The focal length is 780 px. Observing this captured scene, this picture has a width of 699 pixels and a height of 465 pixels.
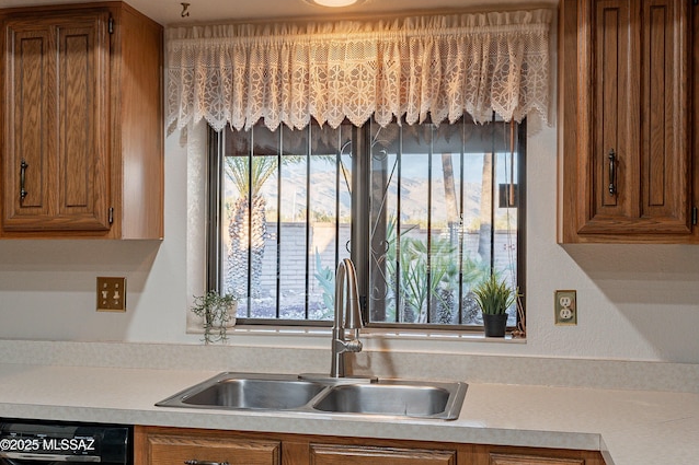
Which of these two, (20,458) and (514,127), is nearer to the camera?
(20,458)

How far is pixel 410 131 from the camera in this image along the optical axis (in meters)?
2.88

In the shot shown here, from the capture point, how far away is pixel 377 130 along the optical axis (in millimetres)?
2895

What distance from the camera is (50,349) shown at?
2922 millimetres

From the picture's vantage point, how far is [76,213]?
2.58m

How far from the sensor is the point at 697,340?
99.4 inches

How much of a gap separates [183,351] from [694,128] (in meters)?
1.85

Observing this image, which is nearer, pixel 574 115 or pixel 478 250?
pixel 574 115

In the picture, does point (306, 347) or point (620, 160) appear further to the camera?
point (306, 347)

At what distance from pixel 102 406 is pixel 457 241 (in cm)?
135

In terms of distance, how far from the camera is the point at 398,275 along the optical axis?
9.46 feet

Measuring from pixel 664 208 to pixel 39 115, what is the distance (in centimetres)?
201

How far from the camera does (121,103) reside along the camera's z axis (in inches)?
101

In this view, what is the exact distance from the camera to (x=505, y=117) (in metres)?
2.61

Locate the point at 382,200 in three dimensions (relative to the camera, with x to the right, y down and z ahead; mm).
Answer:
(124, -118, 2896)

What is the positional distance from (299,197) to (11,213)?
3.34ft

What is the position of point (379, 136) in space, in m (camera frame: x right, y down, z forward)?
(0.11, -0.36, 2.89)

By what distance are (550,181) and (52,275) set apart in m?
1.88

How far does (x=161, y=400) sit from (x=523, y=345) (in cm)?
119

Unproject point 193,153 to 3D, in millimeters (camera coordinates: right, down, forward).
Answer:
(-583, -294, 2902)

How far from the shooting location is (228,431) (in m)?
2.17
